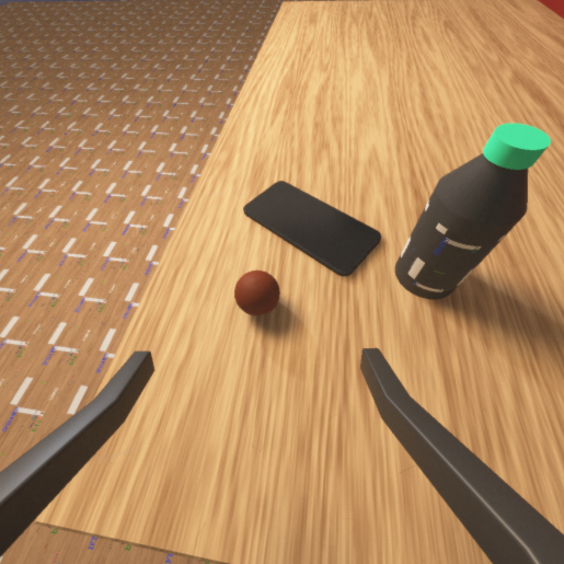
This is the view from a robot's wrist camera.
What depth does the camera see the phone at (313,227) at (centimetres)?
~32 cm
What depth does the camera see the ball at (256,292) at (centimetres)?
~24 cm
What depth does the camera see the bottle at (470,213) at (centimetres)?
~19 cm
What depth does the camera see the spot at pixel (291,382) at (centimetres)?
~24 cm
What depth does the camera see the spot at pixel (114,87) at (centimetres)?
~209 cm
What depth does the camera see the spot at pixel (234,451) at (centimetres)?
~21 cm
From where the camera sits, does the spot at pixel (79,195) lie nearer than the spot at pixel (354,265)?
no
